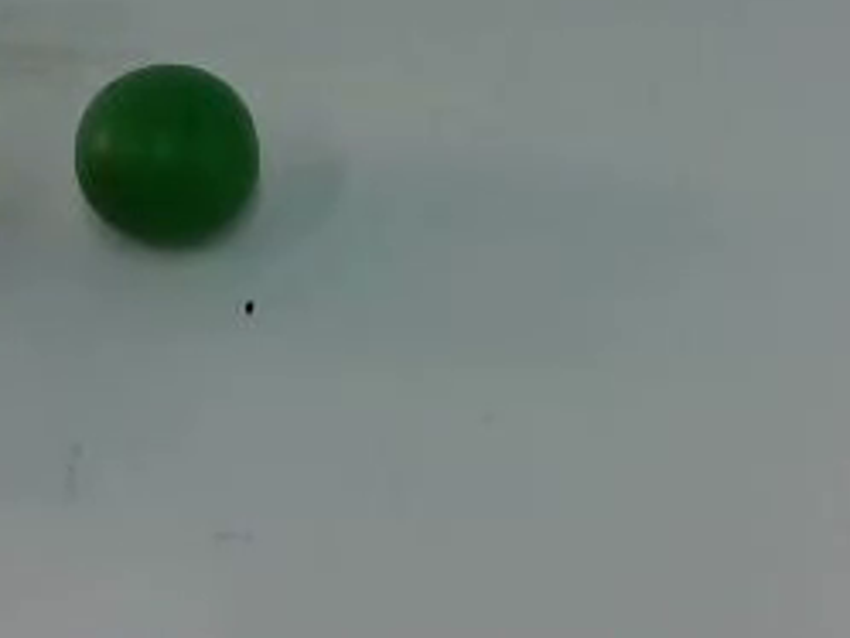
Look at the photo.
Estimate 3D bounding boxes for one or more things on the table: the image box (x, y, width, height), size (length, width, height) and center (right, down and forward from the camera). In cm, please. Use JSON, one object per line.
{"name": "green ball", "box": [75, 65, 184, 181], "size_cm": [4.2, 3.1, 3.7], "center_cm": [-6.2, -3.5, 49.8]}

